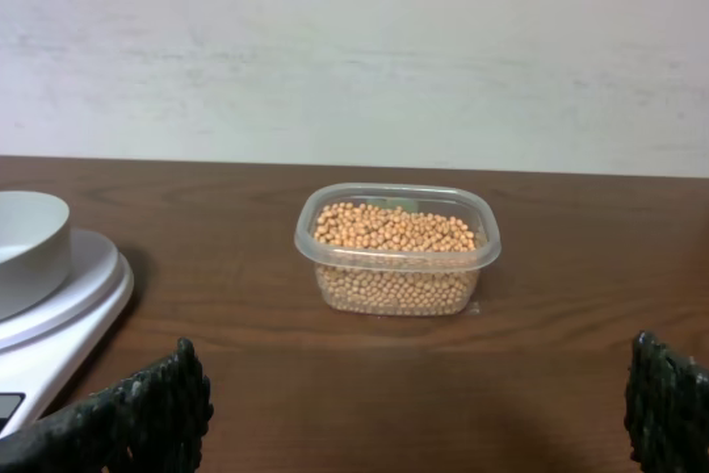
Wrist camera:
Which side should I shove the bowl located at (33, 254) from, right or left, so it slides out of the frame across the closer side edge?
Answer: right
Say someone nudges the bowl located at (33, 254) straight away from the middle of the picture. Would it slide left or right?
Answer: left
